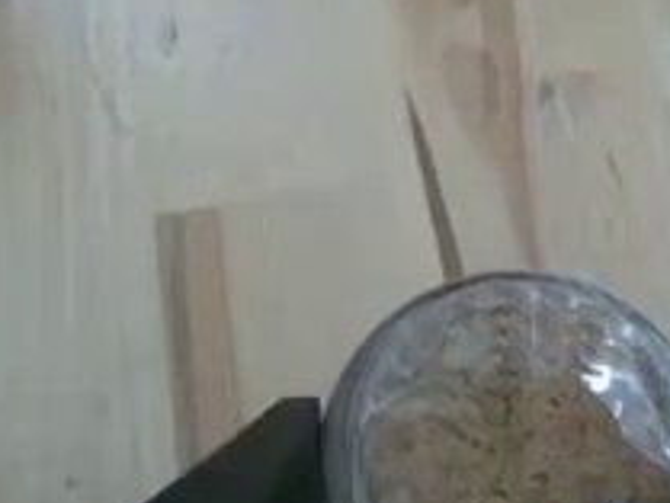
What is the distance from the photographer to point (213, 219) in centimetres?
17.0

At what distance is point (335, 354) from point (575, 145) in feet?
0.172

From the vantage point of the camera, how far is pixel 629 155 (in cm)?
16.8

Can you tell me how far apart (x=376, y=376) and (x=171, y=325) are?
6.8cm

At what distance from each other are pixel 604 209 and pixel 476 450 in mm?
79

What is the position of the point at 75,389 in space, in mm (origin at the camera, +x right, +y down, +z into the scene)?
(-38, 21, 160)

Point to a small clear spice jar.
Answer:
[520,469]

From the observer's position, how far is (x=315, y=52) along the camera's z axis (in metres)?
0.181

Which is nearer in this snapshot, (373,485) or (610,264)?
(373,485)

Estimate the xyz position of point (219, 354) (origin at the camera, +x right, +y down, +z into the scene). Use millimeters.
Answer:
(-17, 16, 160)

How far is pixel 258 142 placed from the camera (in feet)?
0.573

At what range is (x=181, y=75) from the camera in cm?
18.1

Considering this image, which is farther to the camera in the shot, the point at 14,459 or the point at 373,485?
the point at 14,459

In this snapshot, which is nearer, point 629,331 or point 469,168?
point 629,331

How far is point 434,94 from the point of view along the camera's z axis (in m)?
0.176

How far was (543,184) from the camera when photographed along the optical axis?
167 mm

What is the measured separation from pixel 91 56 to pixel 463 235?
0.236 ft

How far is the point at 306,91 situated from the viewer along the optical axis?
17.8 cm
